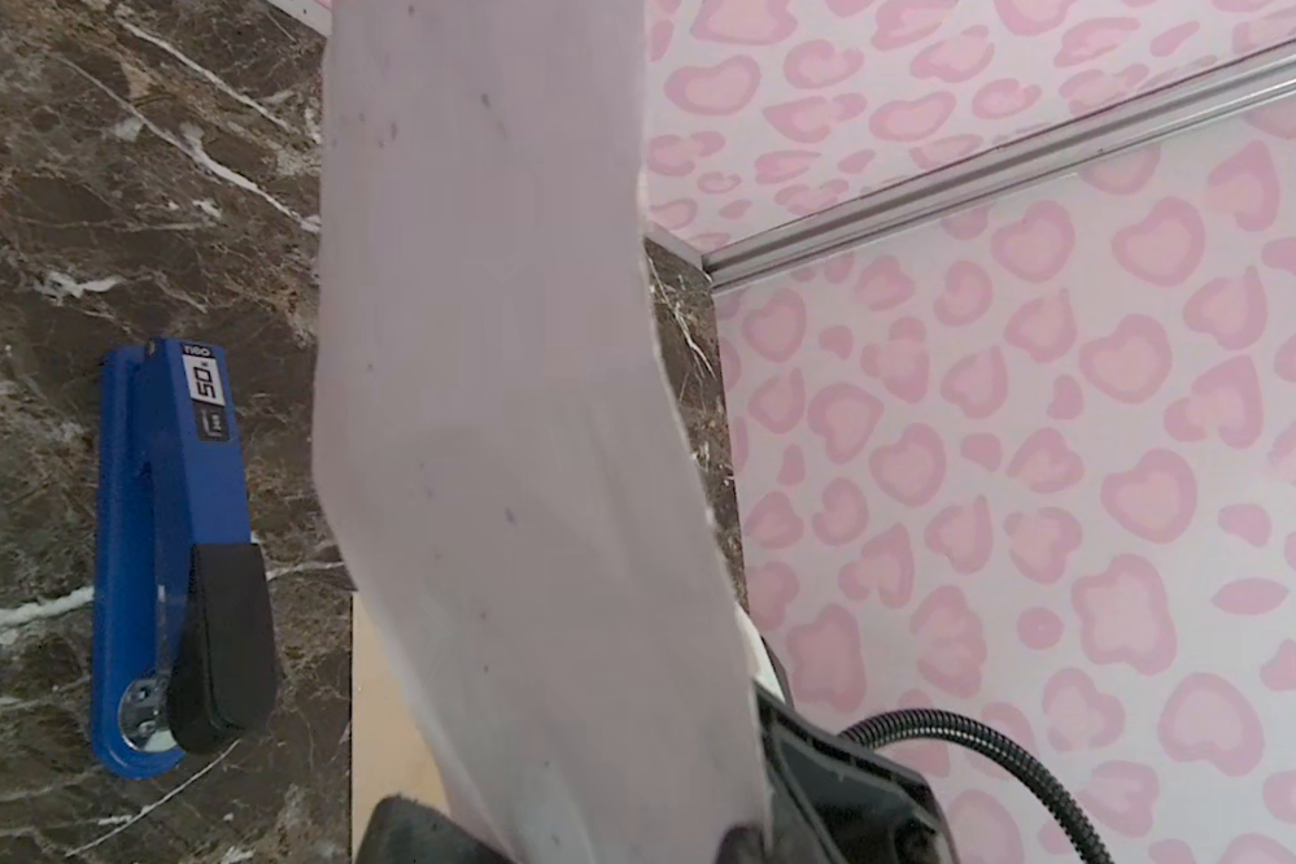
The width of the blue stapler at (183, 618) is 6.2 cm.
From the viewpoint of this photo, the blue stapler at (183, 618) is 30.7 cm away.
